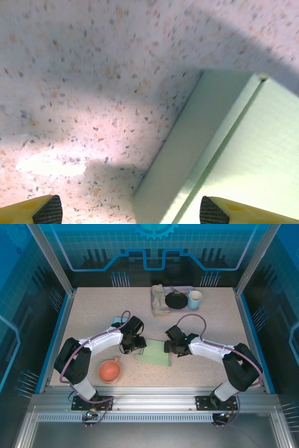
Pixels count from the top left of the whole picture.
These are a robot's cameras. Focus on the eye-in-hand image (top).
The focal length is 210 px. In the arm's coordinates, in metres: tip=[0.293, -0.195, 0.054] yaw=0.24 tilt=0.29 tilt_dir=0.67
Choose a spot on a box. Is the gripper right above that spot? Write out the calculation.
Box: pixel (263, 141)
Where the gripper would land: (112, 160)
Gap right in the picture ≈ 0.069 m
Gap up in the picture ≈ 0.023 m
Picture right, in the arm's axes = (cos(yaw), sin(yaw)) = (cos(0.24), sin(0.24)) = (0.971, 0.238)
Picture up, in the arm's axes = (-sin(yaw), cos(yaw)) = (-0.238, 0.971)
Move = gap right × picture right + gap up × picture up = 0.069 × (0.971, 0.238) + 0.023 × (-0.238, 0.971) = (0.062, 0.039) m
New position = tip + move = (0.293, -0.195) + (0.062, 0.039) = (0.355, -0.156) m
Length of the move = √(0.062² + 0.039²) = 0.073 m
Lined up (within 0.02 m)? 0.073 ≥ 0.02, so no
